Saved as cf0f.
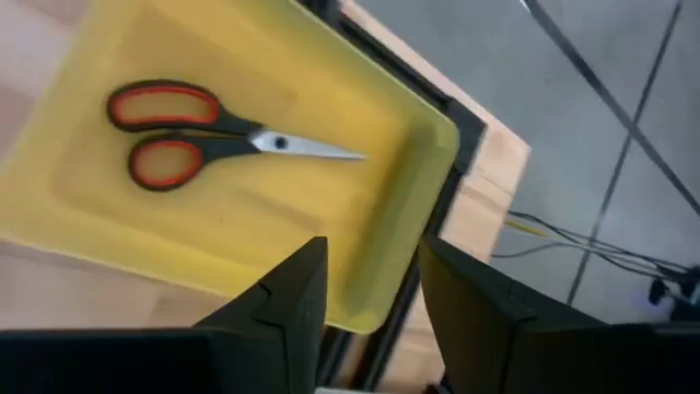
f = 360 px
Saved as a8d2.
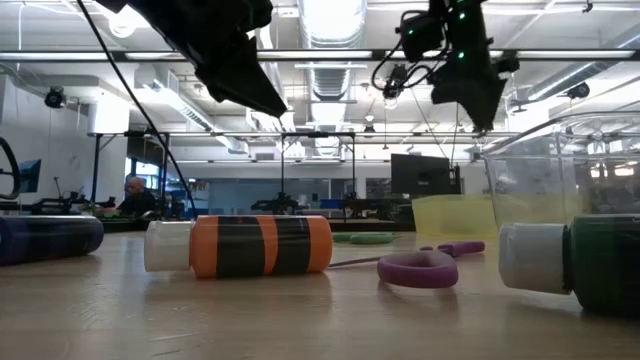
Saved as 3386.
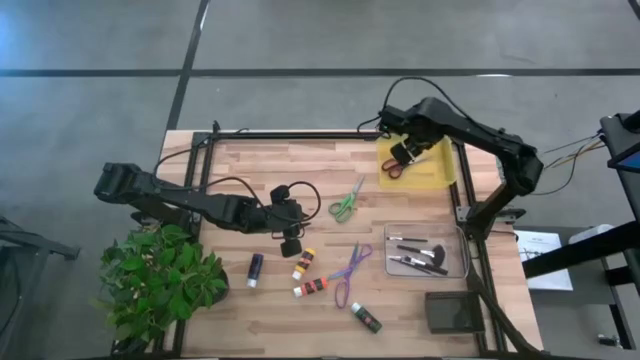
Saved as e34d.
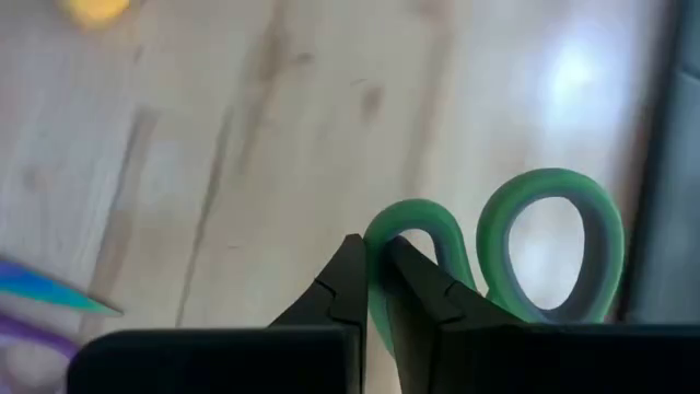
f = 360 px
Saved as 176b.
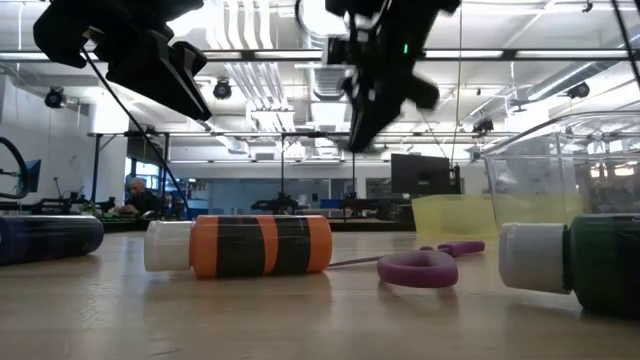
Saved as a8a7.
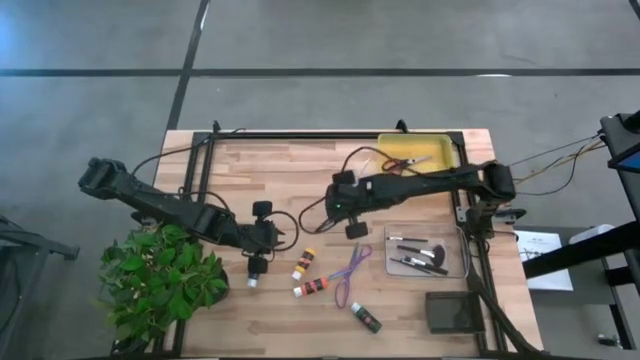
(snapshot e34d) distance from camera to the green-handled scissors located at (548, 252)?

29.5 centimeters.

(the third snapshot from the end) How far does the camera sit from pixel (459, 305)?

6.6 centimeters.

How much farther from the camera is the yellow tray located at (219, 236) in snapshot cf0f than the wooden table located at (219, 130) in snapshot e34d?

7.9 centimeters.

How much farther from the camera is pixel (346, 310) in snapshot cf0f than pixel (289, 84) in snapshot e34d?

9.3 centimeters.

